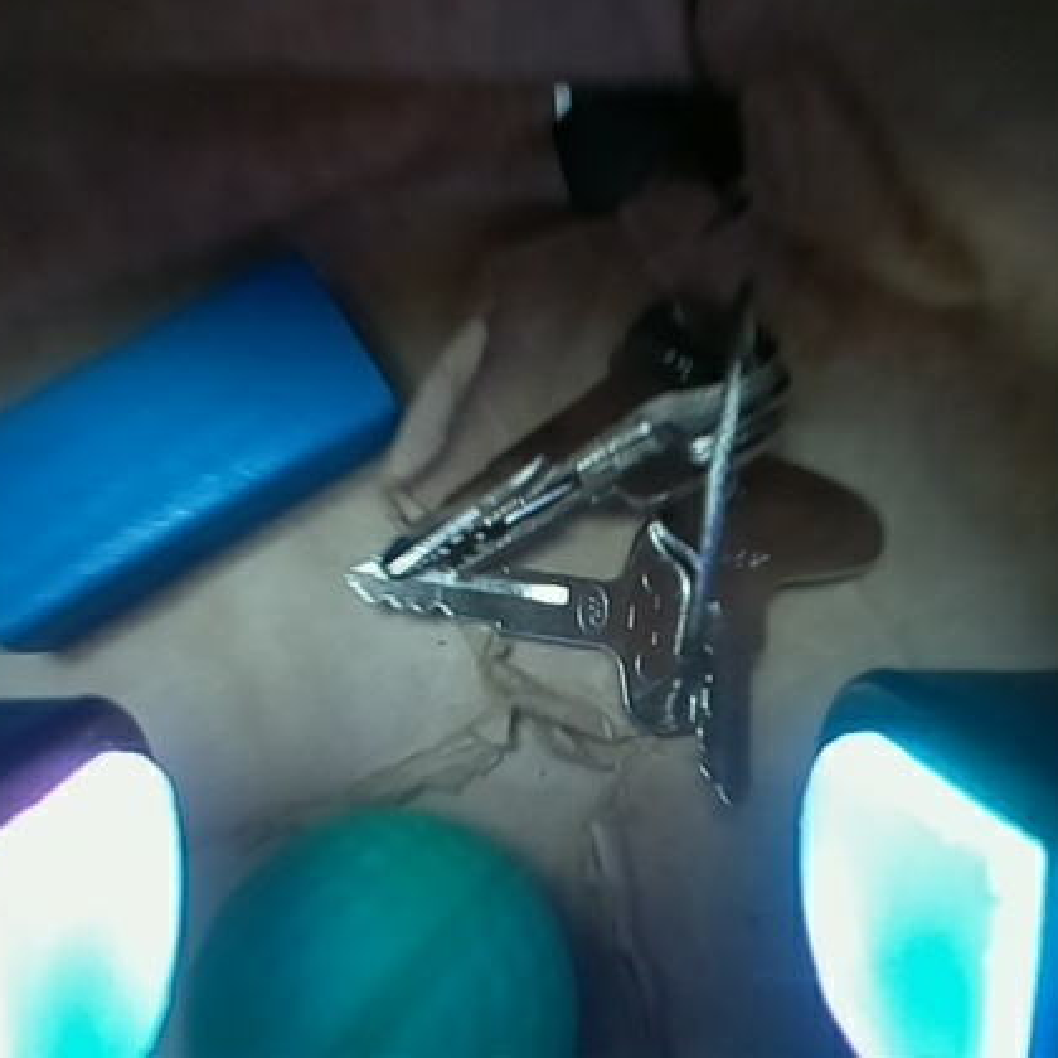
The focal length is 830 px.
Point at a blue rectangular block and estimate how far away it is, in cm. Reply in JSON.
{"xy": [154, 482], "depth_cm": 11.0}
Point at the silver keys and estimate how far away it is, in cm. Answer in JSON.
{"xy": [656, 608], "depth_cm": 11.6}
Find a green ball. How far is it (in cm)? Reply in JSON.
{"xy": [381, 945], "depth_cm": 7.8}
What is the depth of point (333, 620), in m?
0.117
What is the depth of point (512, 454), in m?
0.121
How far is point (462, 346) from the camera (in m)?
0.123
